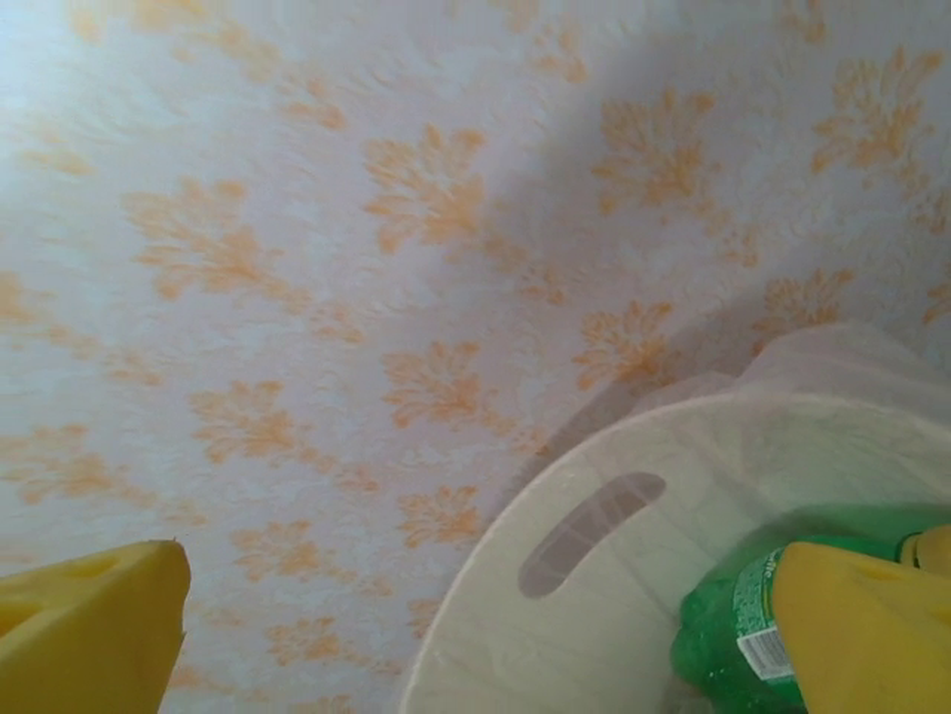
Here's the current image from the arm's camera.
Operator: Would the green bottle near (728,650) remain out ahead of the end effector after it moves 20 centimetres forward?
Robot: no
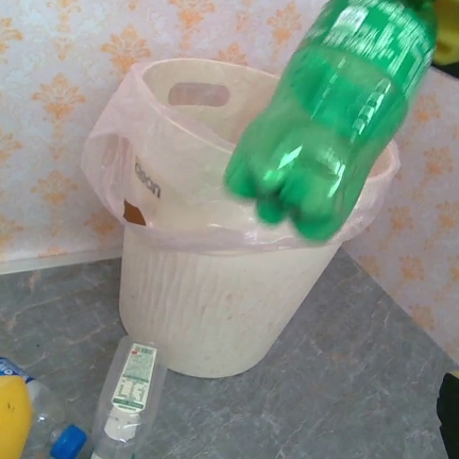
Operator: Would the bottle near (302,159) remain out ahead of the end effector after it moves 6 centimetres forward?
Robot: yes
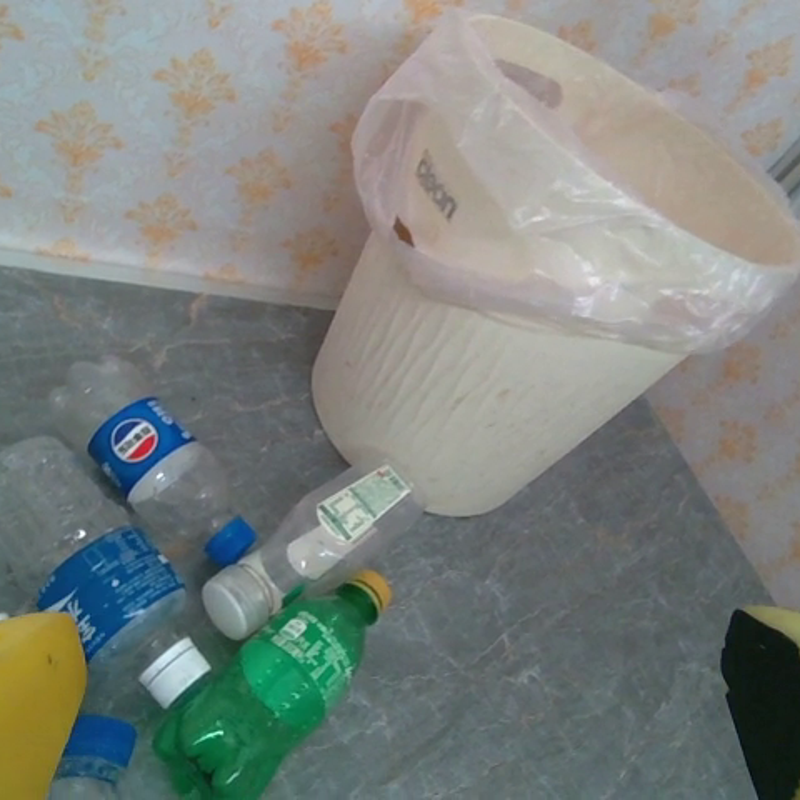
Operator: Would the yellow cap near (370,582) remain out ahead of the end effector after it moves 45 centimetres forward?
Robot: no
